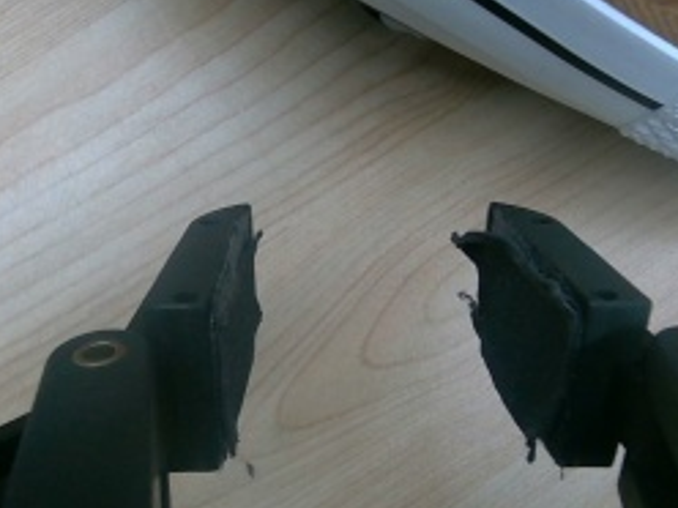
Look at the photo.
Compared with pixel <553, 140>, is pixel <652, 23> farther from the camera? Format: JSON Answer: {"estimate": false}
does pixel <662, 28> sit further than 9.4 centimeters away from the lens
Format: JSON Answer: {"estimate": true}
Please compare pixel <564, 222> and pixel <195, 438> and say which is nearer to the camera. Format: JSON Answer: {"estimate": "pixel <195, 438>"}
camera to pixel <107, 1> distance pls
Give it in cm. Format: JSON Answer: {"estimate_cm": 18.4}
